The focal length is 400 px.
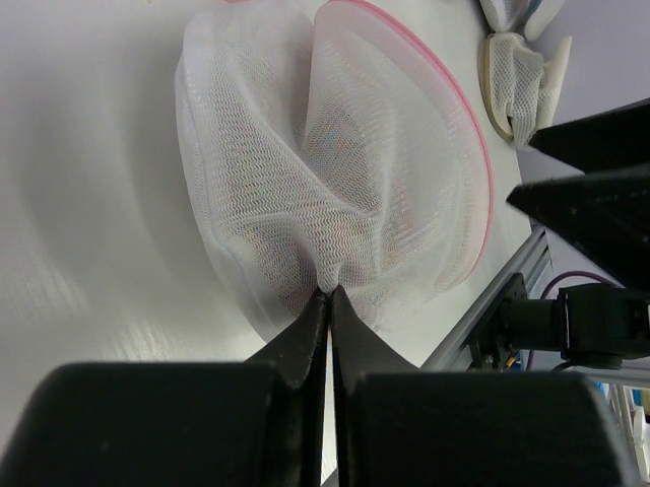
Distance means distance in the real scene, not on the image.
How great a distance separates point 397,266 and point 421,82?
0.245ft

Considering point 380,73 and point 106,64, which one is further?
point 106,64

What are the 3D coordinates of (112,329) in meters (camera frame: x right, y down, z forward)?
(-0.094, 0.036, 0.171)

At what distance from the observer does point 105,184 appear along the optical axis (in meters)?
0.175

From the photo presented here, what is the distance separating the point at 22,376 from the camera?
146mm

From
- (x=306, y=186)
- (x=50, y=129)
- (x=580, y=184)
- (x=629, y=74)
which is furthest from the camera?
(x=629, y=74)

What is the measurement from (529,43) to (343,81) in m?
0.592

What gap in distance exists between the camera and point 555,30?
0.618 m

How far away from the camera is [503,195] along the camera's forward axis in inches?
22.63

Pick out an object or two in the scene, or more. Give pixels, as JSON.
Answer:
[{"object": "laundry bag", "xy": [335, 172]}]

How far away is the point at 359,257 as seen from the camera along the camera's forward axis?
5.73 inches

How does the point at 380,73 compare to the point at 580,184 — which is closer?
the point at 380,73

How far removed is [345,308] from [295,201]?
4.3cm

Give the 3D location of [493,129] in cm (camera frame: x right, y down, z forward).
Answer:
(23.4, -16.7, 57.1)

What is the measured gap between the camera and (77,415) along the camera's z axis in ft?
0.107

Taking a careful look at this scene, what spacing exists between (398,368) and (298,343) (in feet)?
0.083

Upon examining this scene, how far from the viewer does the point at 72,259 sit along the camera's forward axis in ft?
0.532

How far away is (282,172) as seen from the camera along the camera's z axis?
141 mm
